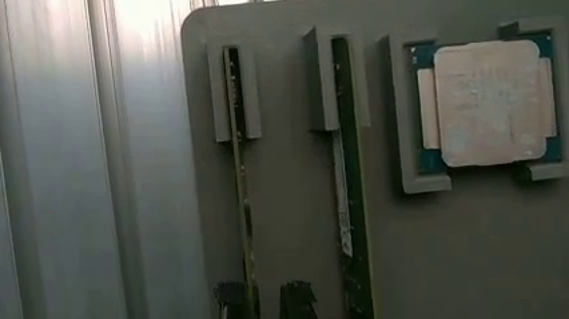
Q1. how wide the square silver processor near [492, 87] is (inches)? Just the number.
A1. 1.7

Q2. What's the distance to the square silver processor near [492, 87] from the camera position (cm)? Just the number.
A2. 18.4

